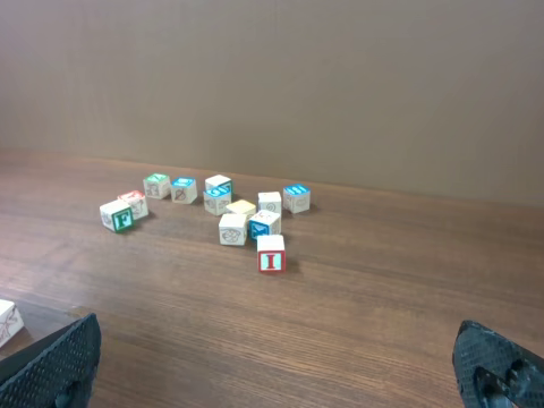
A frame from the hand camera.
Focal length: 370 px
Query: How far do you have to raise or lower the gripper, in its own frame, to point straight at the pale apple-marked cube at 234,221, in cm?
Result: 14.0 cm down.
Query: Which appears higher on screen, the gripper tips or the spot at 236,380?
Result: The gripper tips.
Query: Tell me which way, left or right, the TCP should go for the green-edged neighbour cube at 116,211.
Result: Left.
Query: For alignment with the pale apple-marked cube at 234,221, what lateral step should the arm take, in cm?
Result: 5.6 cm left.
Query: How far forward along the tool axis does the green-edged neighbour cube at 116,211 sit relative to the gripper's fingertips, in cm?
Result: 36.6 cm.
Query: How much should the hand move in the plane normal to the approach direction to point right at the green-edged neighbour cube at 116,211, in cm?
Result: 21.7 cm left / 14.2 cm down.
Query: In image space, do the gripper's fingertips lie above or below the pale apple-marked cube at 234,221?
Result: Below.
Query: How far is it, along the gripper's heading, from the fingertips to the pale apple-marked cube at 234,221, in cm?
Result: 33.4 cm.
